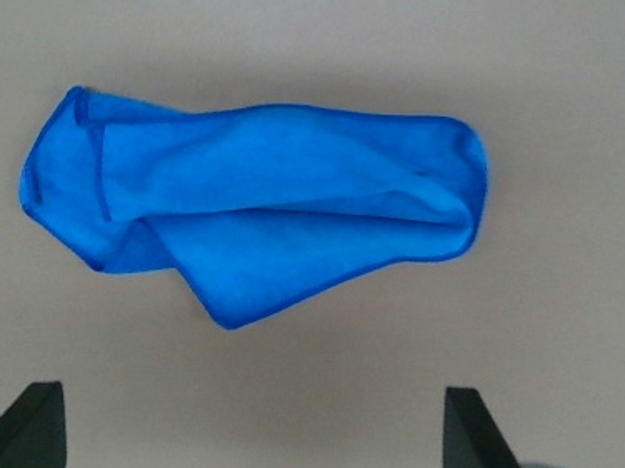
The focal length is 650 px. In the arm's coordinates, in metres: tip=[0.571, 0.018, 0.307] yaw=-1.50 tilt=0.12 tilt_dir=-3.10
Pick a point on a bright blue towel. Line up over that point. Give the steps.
Bright blue towel: at (274, 204)
Going straight down, the gripper lands at: (283, 152)
Gap right in the picture ~ -0.008 m
Gap up in the picture ~ -0.038 m
Picture right, in the arm's axes = (cos(yaw), sin(yaw)) = (cos(-1.50), sin(-1.50)) = (0.071, -0.997)
Picture up, in the arm's axes = (-sin(yaw), cos(yaw)) = (0.997, 0.071)
Move = gap right * picture right + gap up * picture up = -0.008 * (0.071, -0.997) + (-0.038) * (0.997, 0.071) = (-0.038, 0.005) m
New position = tip + move = (0.571, 0.018) + (-0.038, 0.005) = (0.533, 0.023) m
Distance to move = sqrt((-0.038)**2 + 0.005**2) = 0.038 m
Lined up already (within 0.02 m)? 0.038 >= 0.02, so no
